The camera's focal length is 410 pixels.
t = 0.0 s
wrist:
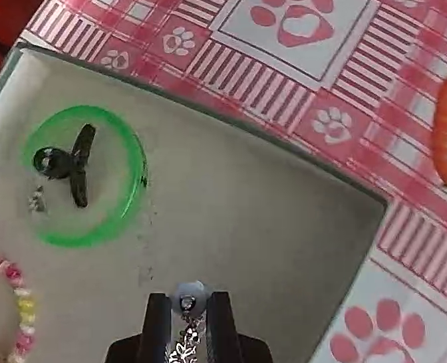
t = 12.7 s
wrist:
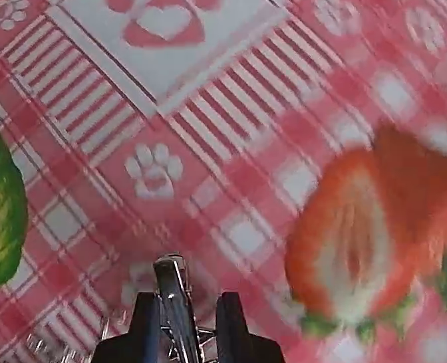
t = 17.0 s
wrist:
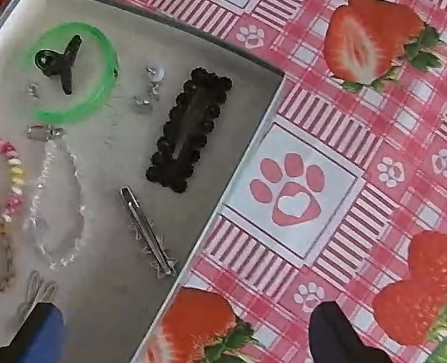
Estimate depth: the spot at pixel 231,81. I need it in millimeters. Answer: 263
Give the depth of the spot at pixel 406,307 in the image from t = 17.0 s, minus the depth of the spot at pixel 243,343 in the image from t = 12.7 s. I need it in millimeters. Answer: 145
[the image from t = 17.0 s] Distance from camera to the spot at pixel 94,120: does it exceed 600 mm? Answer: No.
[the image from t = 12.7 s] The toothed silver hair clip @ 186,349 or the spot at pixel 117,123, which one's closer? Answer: toothed silver hair clip @ 186,349
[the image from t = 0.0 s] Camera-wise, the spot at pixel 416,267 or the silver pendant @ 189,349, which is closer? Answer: silver pendant @ 189,349
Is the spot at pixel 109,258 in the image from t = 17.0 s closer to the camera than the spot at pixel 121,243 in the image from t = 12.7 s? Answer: No.
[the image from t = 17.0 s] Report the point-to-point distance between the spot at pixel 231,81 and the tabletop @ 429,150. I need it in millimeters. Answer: 141
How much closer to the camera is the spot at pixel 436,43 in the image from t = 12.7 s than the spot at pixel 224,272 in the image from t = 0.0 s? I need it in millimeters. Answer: 33
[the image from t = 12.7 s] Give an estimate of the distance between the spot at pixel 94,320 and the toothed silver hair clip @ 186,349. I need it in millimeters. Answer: 39
